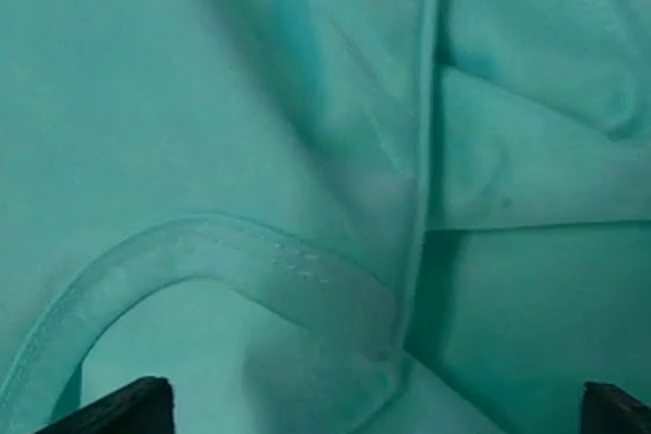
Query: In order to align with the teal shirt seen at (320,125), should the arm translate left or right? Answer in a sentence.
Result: The teal shirt is positioned to the gripper's left.
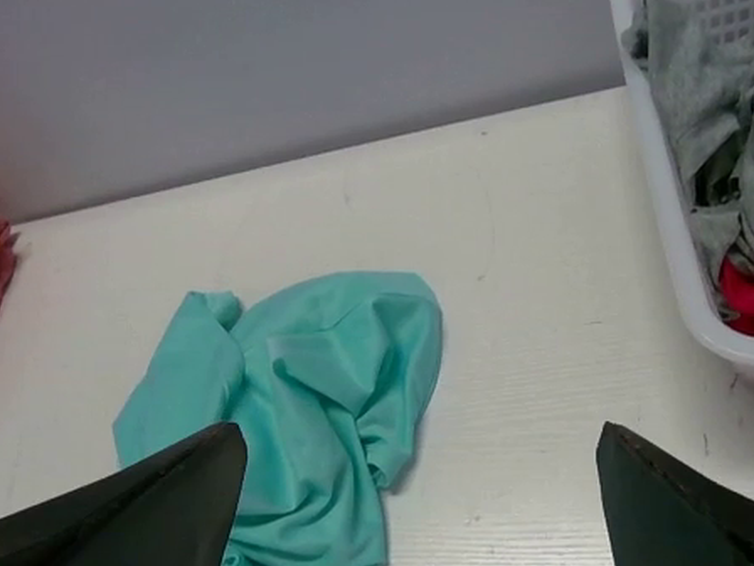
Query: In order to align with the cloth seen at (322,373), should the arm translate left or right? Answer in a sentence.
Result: The cloth seen at (322,373) is positioned to the gripper's left.
